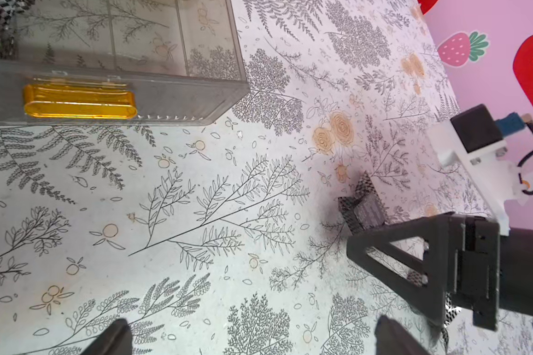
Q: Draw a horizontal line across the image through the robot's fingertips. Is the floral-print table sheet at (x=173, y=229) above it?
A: Yes.
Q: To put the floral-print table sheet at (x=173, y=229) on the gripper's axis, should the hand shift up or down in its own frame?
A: Down.
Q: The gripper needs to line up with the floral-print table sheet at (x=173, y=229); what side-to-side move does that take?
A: Left by 0.058 m.
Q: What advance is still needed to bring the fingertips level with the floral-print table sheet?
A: 0.105 m.
